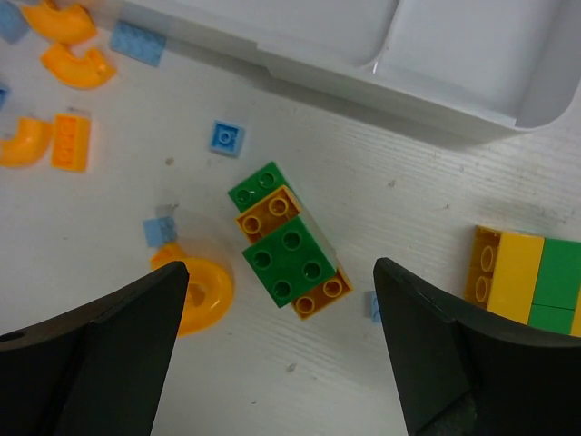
**For 'the gripper does not have the green brick at [559, 268] on its ___ side' to be inaccurate in the camera view, which word goes in the blank, left or right?
(A) left (B) right**
B

**Seen from the wrist camera, if a straight sideways move brings the gripper against the green brick at [559, 268], which side of the green brick at [559, 268], left or right, stays untouched?
(A) right (B) left**
A

**Should the operator aim the camera further left or right to frame the white tray at [487, 70] in the middle?
(A) right (B) left**
A

